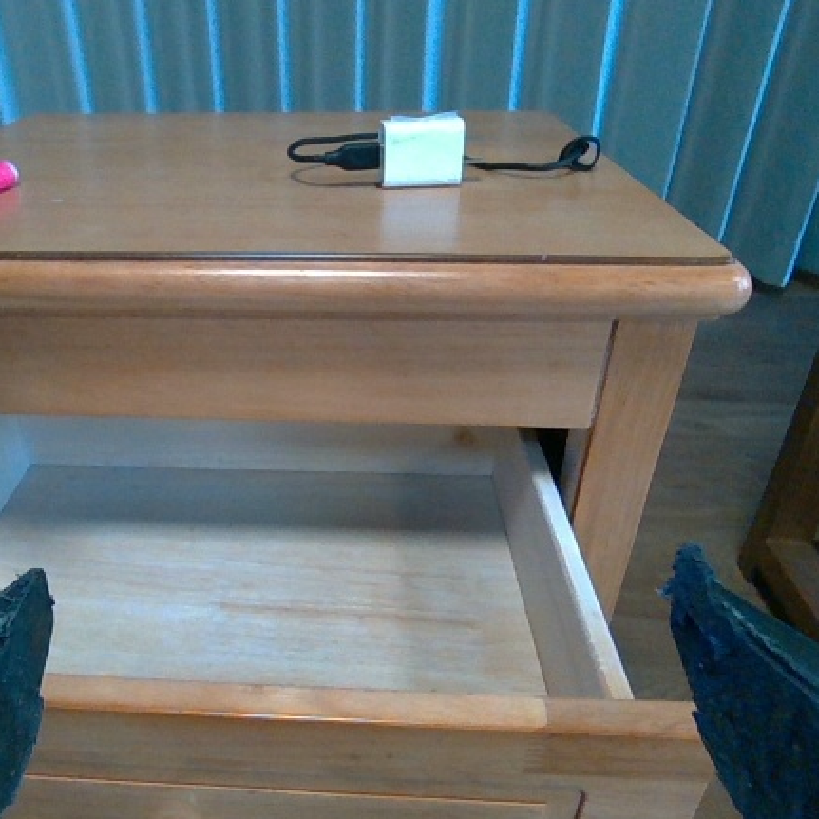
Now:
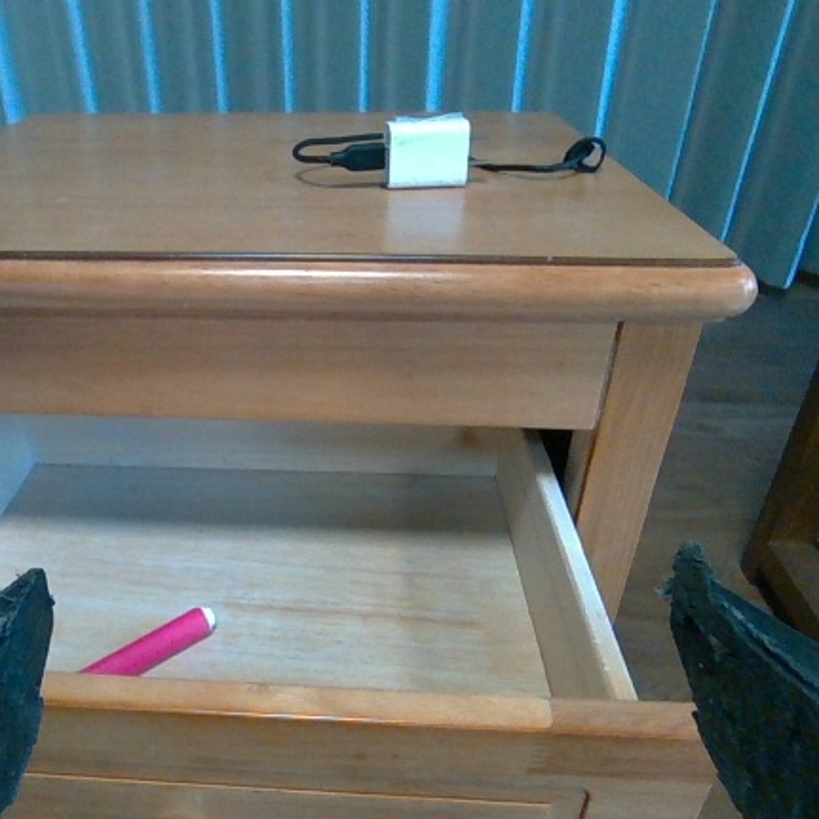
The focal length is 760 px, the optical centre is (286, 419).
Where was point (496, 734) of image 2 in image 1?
[492, 734]
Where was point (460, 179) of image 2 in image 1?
[455, 178]
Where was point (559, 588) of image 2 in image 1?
[555, 587]
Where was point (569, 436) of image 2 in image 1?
[564, 435]
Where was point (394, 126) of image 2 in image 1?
[389, 125]
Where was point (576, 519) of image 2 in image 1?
[572, 518]
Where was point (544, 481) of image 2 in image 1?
[540, 480]
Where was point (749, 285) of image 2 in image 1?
[744, 284]
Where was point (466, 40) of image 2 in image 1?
[462, 40]
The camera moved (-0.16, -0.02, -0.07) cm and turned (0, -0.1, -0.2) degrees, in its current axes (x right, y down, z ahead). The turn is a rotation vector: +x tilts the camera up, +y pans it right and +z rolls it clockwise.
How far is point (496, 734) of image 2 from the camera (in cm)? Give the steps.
In image 1: (492, 734)
Lens distortion: small
Corrected for the turn = (492, 734) rotated by (0, 0.1, 0.2) degrees = (492, 735)
Disparity in x = 492 − 496 = -4 px, too small to triangulate
Estimated depth ≈ 24.3 cm
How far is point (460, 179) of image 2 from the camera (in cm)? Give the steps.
In image 1: (455, 178)
Lens distortion: small
Corrected for the turn = (455, 178) rotated by (0, 0.1, 0.2) degrees = (457, 178)
Disparity in x = 457 − 460 = -3 px, too small to triangulate
Estimated depth ≈ 45.2 cm
